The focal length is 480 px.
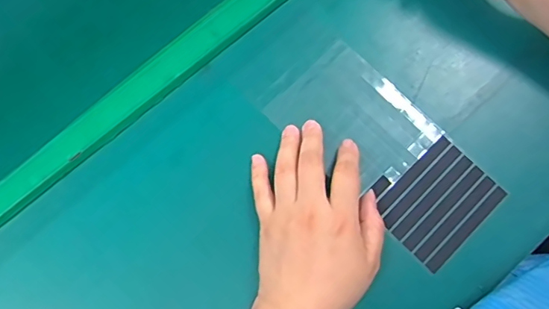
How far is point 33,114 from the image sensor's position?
1.312 feet

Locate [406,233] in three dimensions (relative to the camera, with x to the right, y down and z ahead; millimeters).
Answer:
(106, 63, 388)

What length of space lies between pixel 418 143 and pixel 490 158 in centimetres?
5.9

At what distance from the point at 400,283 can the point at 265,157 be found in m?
0.147

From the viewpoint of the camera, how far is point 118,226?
393mm

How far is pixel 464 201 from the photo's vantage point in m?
0.393

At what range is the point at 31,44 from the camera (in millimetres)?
414

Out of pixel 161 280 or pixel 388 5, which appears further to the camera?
pixel 388 5

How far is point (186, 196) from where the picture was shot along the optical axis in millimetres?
403

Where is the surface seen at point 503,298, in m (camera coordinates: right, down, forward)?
(0.155, 0.098, 0.326)

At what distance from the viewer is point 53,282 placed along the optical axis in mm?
382

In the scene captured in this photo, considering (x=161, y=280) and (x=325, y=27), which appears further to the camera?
(x=325, y=27)

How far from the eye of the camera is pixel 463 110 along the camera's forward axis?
408 mm

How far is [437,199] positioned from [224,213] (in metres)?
0.176

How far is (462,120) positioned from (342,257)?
16.4cm

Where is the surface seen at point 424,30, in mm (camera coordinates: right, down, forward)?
(134, -111, 429)

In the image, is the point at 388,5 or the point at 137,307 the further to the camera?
the point at 388,5

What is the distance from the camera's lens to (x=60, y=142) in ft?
1.254

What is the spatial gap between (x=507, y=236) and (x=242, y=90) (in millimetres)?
246

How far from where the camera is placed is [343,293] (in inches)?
13.27

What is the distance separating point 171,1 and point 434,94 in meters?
0.242
